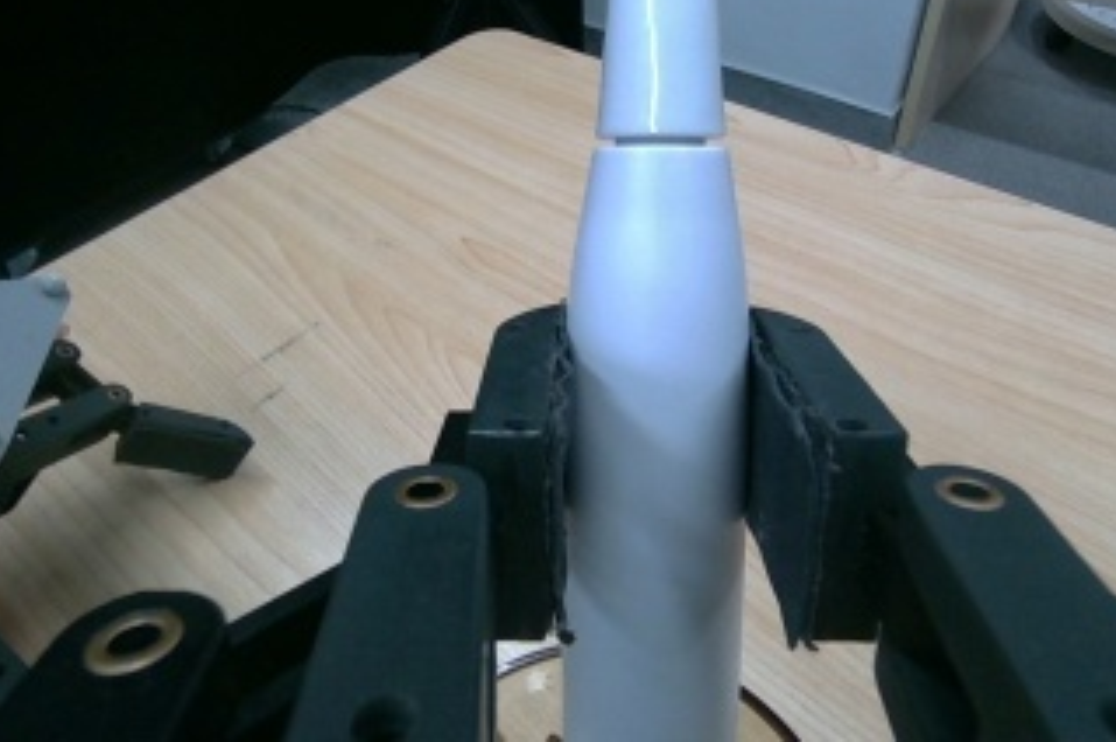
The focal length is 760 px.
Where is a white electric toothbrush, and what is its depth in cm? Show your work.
Pixel: (655, 337)
Opposite edges: (569, 320), (747, 323)
Apparent span = √((747 - 569)² + (323 - 320)²) = 178 px
Actual span ≈ 2.1 cm
Depth = focal length × actual span / apparent span = 760 × 2.1 / 178 = 9.0 cm
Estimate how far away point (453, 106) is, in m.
0.462
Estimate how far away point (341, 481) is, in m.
0.280
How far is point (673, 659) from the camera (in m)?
0.094
